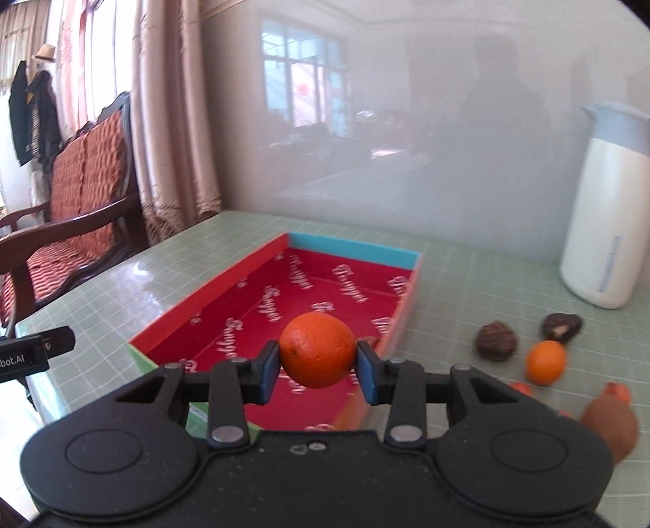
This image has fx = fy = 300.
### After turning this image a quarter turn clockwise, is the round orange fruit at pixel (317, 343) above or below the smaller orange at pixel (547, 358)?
above

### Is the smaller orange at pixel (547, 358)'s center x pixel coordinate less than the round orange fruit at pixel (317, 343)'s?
no

